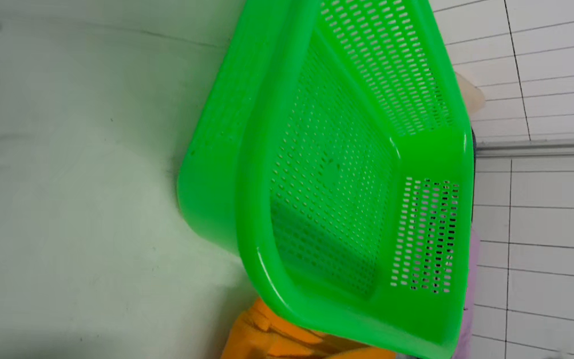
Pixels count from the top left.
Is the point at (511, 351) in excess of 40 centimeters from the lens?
yes
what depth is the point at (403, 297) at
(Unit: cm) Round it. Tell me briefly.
The depth of the point at (403, 297) is 43 centimeters.
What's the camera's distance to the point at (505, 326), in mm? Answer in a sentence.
In this image, the depth of the point at (505, 326) is roughly 807 millimeters.
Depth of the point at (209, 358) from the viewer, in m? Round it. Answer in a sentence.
The estimated depth of the point at (209, 358) from the camera is 0.28 meters.
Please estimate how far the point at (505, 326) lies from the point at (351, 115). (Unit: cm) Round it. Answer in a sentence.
The direct distance between the point at (505, 326) and the point at (351, 115) works out to 68 centimeters.
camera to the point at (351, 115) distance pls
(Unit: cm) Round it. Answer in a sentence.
Seen from the camera, the point at (351, 115) lies at a depth of 41 centimeters.
